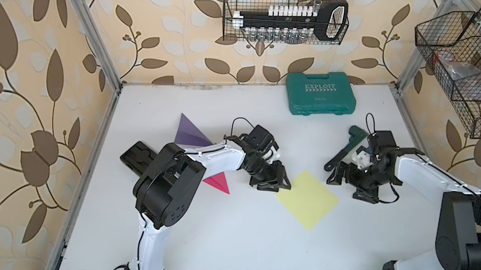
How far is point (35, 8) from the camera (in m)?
0.79
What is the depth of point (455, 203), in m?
0.46
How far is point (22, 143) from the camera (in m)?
0.74
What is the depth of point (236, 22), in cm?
84.3
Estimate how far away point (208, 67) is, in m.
1.20
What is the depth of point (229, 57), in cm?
117.0
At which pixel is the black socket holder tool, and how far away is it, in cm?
(327, 20), 86.1 cm
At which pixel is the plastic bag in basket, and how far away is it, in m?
(470, 83), 0.714 m
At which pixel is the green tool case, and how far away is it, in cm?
(331, 93), 114.3 cm
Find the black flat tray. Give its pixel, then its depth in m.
(138, 153), 1.008 m
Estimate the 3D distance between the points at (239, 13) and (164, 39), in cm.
37.6
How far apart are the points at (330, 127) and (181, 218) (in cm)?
70.1
